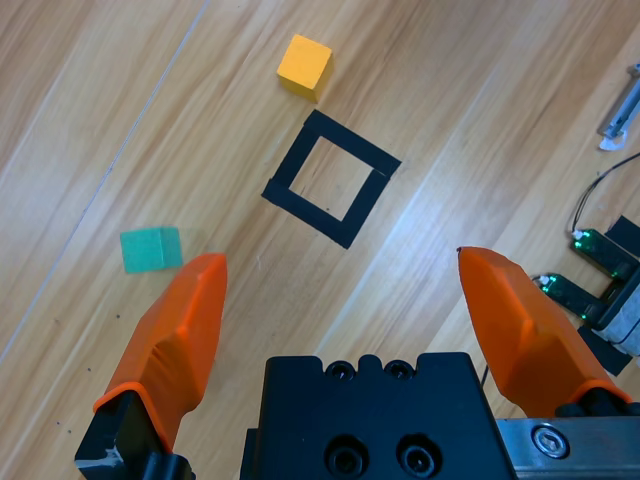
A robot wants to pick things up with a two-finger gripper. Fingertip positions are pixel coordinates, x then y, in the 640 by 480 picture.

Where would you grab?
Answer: [[141, 278], [186, 230]]

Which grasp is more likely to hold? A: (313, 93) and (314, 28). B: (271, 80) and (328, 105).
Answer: B

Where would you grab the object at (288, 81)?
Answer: [[275, 61], [340, 91]]

